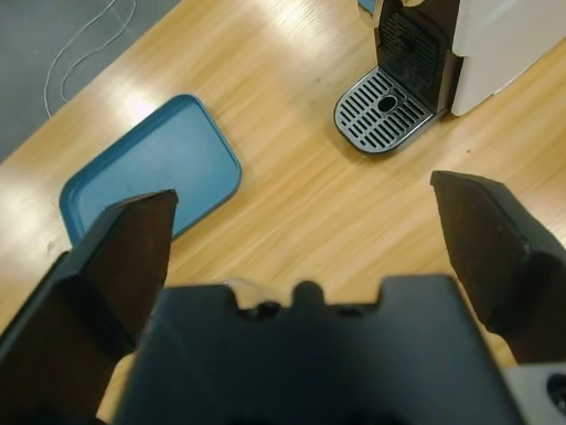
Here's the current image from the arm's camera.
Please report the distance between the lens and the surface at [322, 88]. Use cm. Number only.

38

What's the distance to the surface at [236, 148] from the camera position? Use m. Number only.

0.40

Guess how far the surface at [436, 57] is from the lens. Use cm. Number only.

24

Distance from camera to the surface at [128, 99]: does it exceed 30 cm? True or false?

True.

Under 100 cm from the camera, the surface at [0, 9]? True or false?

False.

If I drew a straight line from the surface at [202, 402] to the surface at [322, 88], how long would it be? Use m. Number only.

0.38

